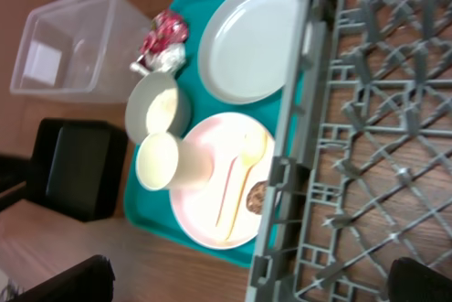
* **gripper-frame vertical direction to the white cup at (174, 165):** down
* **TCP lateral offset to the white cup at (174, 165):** left 9.6 cm
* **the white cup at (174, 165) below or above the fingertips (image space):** above
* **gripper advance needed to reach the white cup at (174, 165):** 26.3 cm
